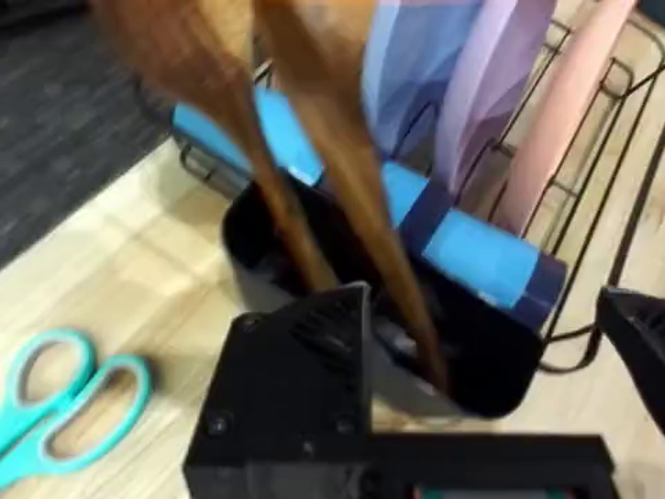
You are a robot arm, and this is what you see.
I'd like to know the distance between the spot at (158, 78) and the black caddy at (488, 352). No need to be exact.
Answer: 8 in
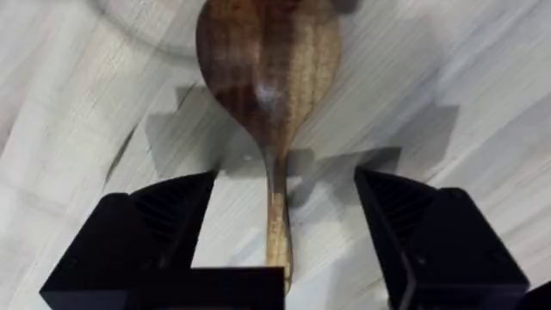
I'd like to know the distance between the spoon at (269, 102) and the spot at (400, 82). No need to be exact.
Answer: 3 in
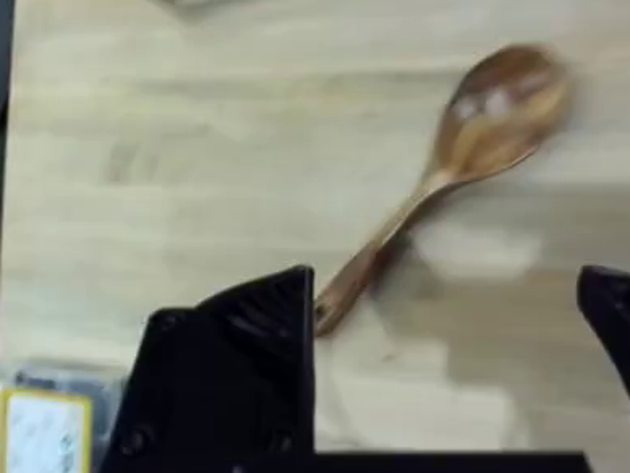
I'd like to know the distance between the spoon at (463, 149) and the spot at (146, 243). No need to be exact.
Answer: 11 in
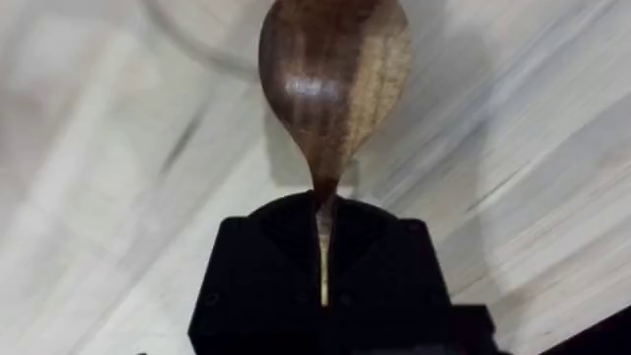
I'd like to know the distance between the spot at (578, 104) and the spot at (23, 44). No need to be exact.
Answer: 12 in
